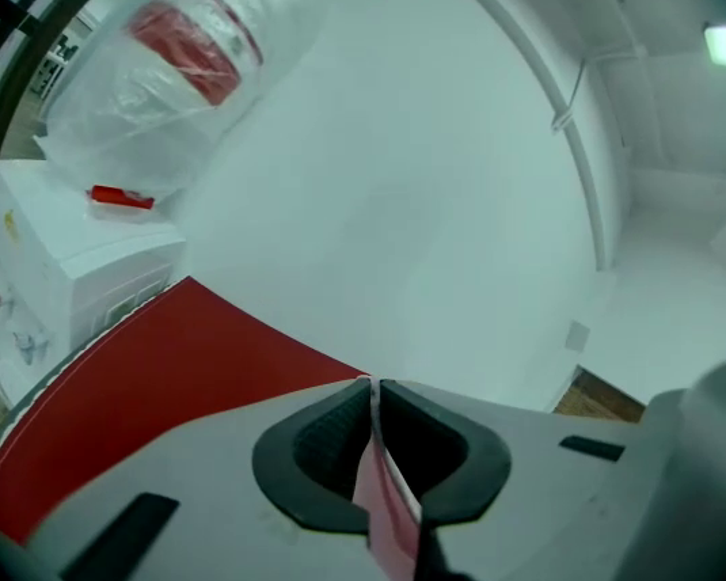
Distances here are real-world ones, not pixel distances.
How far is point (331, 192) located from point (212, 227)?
26.8 cm

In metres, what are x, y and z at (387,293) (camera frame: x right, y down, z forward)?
(0.065, 0.009, 0.543)

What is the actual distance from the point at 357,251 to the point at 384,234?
0.263 feet

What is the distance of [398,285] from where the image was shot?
545mm

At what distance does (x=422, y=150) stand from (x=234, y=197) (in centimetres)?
45.3

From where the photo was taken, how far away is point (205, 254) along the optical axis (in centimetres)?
37.7

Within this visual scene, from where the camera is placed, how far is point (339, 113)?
362 mm

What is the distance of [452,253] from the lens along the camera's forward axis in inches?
22.13

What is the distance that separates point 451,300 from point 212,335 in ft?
2.053

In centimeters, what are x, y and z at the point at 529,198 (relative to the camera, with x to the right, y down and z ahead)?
(61.8, -33.6, 58.7)

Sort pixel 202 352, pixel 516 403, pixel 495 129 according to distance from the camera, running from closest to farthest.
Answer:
pixel 202 352 < pixel 495 129 < pixel 516 403

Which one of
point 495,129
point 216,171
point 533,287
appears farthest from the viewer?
point 533,287

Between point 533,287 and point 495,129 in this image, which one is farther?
point 533,287

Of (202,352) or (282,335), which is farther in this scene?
(282,335)

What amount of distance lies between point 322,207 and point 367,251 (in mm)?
148

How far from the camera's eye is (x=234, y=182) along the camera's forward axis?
352 millimetres

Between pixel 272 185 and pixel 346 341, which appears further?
pixel 346 341

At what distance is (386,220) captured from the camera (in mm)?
476

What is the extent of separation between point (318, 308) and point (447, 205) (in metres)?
0.438

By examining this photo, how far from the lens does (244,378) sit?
293 mm

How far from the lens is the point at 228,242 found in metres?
0.387

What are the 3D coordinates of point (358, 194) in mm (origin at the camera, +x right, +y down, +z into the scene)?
(-10, -218, 438)

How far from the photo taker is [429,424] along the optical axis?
0.069 metres
